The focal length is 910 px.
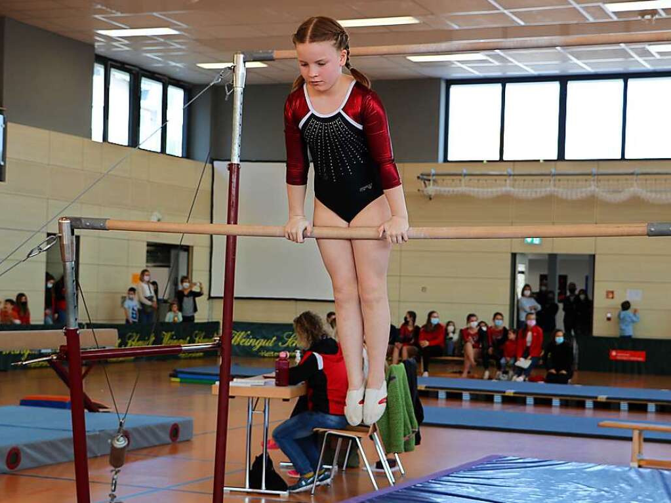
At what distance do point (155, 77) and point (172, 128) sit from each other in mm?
1437

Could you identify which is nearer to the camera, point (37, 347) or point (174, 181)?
point (37, 347)

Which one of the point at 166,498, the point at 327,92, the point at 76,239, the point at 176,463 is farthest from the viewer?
the point at 76,239

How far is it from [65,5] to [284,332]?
9.37m

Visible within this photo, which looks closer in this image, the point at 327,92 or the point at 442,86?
the point at 327,92

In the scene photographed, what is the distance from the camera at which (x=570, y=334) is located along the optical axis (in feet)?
69.6

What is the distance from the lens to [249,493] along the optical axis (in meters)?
8.10

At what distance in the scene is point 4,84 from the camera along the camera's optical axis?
58.4 ft

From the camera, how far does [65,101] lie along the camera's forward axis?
63.5ft

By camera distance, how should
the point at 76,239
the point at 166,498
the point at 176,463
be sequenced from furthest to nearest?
1. the point at 76,239
2. the point at 176,463
3. the point at 166,498

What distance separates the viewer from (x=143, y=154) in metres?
21.8

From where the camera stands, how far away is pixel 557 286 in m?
26.2

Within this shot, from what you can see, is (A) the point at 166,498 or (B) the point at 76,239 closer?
(A) the point at 166,498

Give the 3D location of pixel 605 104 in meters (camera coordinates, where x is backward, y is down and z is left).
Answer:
(-21.67, -3.51, -6.45)

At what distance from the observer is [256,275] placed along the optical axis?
2397 cm

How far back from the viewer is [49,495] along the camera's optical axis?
7.60m

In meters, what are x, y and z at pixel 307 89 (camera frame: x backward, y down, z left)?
(-4.08, -0.73, 0.13)

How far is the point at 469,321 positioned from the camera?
65.2 feet

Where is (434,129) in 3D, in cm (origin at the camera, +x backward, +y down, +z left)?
(-2269, -305, -248)

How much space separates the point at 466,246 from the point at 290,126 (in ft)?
60.7

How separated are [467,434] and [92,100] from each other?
41.7 feet

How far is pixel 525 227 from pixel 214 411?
9.54m

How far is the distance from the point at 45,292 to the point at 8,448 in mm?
11169
